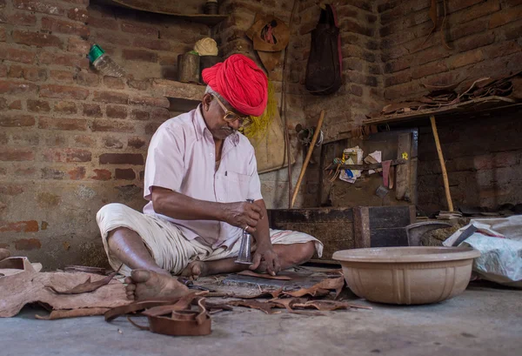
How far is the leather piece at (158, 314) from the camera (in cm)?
172.1
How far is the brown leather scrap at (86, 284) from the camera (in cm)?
229.9
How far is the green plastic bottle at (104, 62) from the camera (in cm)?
399.8
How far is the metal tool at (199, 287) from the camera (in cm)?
274.0
